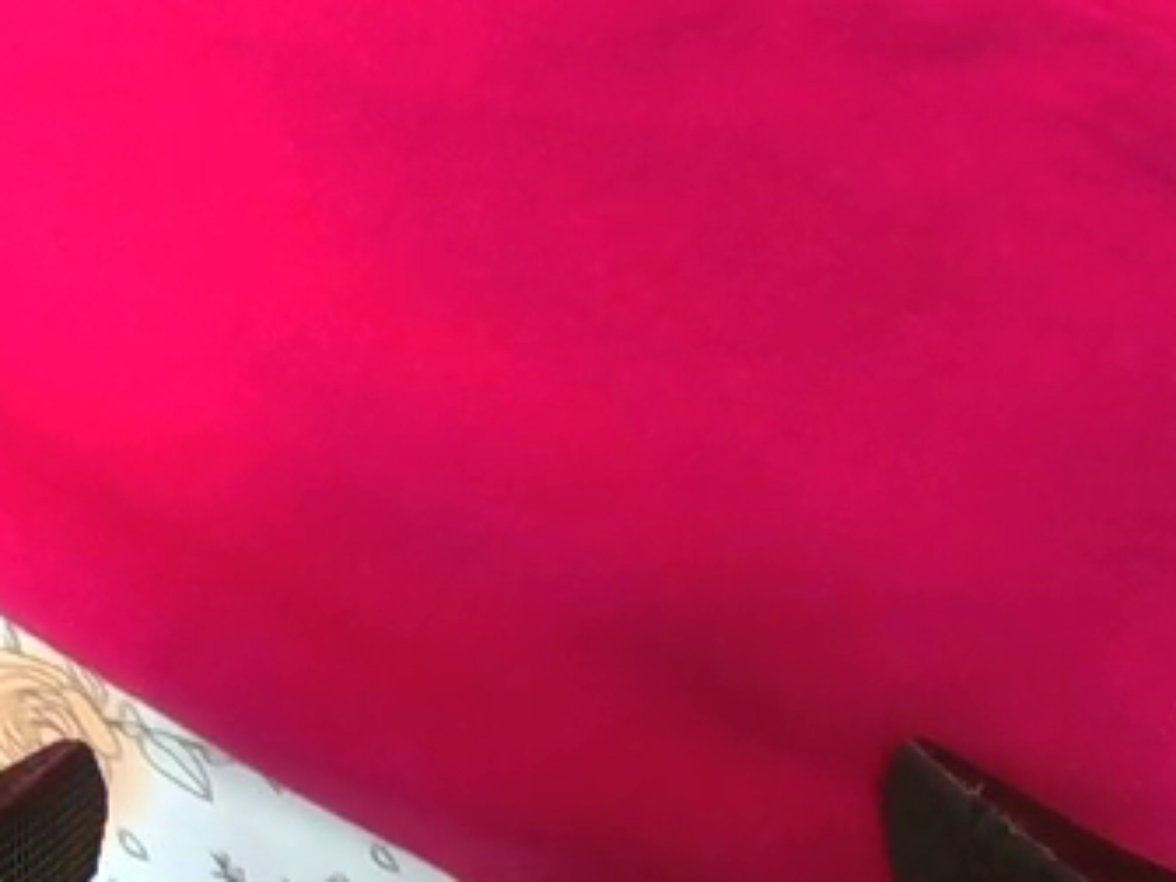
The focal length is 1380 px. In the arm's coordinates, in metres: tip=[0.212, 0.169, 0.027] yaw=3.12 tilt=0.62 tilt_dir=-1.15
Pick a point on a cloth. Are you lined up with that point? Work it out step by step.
Cloth: pixel (607, 285)
Spot straight below the gripper: (530, 718)
Offset right in the picture ≈ 0.009 m
Offset up in the picture ≈ 0.050 m
Picture right, in the arm's axes = (cos(yaw), sin(yaw)) = (cos(3.12), sin(3.12)) = (-1.000, 0.022)
Picture up, in the arm's axes = (-sin(yaw), cos(yaw)) = (-0.022, -1.000)
Move = offset right · picture right + offset up · picture up = 0.009 · (-1.000, 0.022) + 0.050 · (-0.022, -1.000) = (-0.010, -0.050) m
Goal = tip + move = (0.212, 0.169) + (-0.010, -0.050) = (0.202, 0.119) m
Length of the move = √((-0.010)² + (-0.050)²) = 0.051 m
Lined up (within 0.02 m)? 0.051 ≥ 0.02, so no
